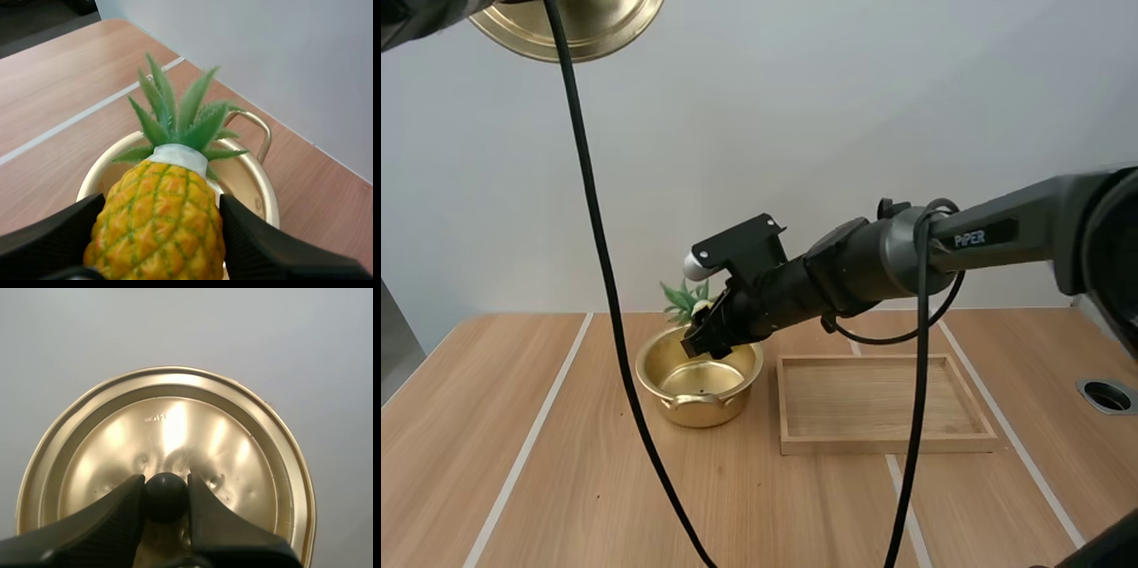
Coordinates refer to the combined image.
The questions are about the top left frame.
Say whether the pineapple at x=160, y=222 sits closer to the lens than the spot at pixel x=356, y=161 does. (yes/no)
yes
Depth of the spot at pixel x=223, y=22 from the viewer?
29.9 centimetres
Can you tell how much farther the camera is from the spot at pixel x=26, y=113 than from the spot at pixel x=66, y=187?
6.4 centimetres
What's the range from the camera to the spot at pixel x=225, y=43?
32.0 centimetres
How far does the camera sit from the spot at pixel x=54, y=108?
33.7 centimetres
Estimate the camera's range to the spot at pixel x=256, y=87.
32.5 centimetres
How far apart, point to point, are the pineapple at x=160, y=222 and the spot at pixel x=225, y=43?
30.1 centimetres
